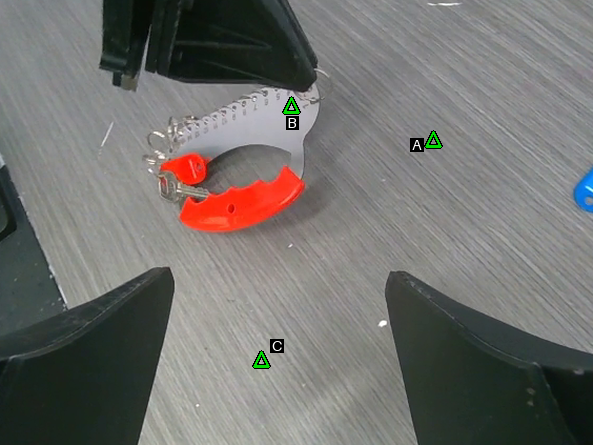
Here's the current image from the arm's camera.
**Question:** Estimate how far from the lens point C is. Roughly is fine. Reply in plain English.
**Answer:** The camera is 27 cm from point C.

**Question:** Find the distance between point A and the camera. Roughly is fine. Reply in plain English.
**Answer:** 28 cm or so.

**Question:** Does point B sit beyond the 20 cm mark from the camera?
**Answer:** Yep

